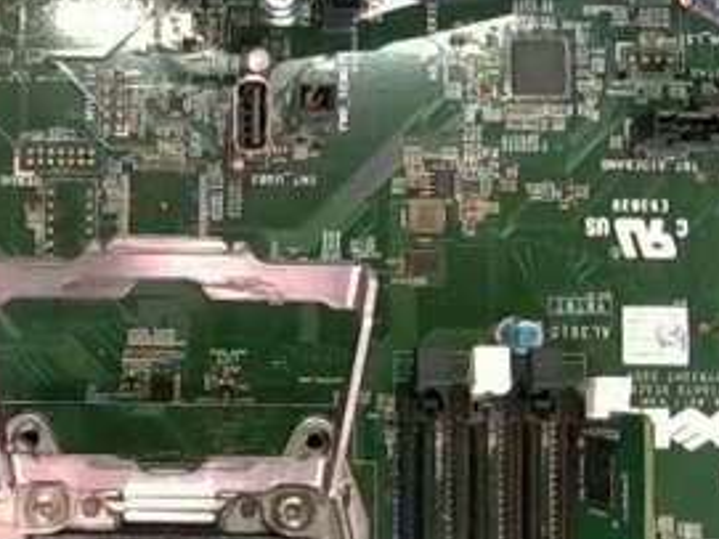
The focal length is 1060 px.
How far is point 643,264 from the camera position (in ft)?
0.718

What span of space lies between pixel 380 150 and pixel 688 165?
61mm

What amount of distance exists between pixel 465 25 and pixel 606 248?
52 millimetres

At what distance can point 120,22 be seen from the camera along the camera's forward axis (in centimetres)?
20.5

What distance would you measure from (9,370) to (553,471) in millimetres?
105

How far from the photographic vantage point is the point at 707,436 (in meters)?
0.218

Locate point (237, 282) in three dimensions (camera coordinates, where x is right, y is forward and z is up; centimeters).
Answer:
(-2.4, 20.4, -0.3)

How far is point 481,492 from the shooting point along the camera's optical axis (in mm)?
205

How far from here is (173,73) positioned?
0.206 meters

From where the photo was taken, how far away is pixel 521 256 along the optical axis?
0.215m

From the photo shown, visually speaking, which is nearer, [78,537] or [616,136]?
[78,537]

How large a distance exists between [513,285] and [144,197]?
2.92 inches

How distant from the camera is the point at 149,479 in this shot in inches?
7.57

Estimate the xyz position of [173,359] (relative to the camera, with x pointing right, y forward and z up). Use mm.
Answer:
(-36, 201, -17)

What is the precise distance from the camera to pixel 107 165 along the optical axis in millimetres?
202

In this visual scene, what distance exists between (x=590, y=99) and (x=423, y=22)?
3.6 cm

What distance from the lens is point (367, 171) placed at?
0.211m

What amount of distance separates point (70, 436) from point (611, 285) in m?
0.110

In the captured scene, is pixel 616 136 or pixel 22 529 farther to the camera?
pixel 616 136

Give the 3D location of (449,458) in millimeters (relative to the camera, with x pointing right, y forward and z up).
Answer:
(16, 205, -36)
